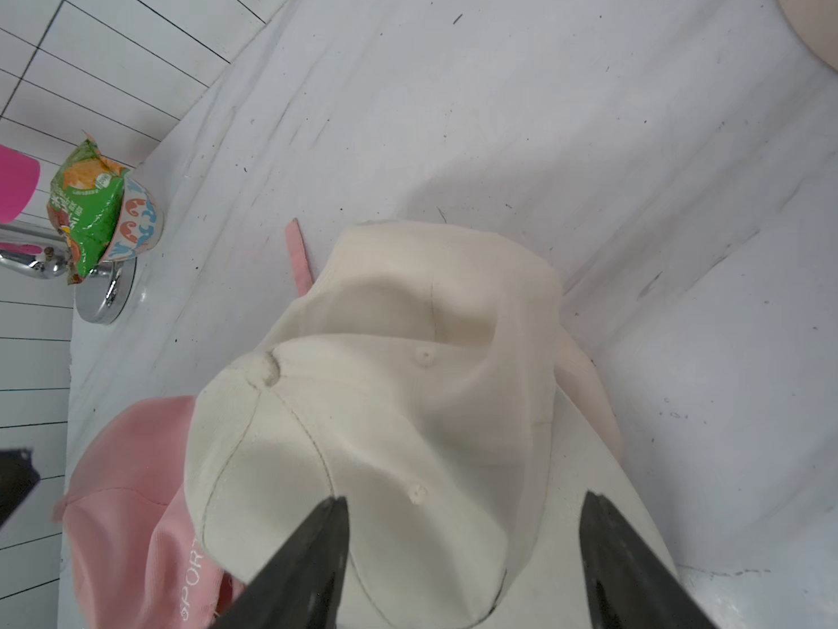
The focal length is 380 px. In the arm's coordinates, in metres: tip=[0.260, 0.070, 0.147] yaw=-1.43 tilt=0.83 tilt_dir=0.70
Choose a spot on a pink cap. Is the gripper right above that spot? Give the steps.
Pink cap: at (148, 582)
Spot straight below the gripper: (589, 448)
Offset right in the image ~ -0.223 m
Offset up in the image ~ -0.071 m
Image right, in the arm's axes = (cos(yaw), sin(yaw)) = (cos(-1.43), sin(-1.43)) = (0.140, -0.990)
Image up, in the arm's axes = (-sin(yaw), cos(yaw)) = (0.990, 0.140)
Move = offset right * image right + offset up * image up = -0.223 * (0.140, -0.990) + (-0.071) * (0.990, 0.140) = (-0.102, 0.211) m
Target = tip + move = (0.260, 0.070) + (-0.102, 0.211) = (0.158, 0.281) m
Distance to move = sqrt((-0.102)**2 + 0.211**2) = 0.234 m
Lined up (within 0.02 m)? 0.234 >= 0.02, so no
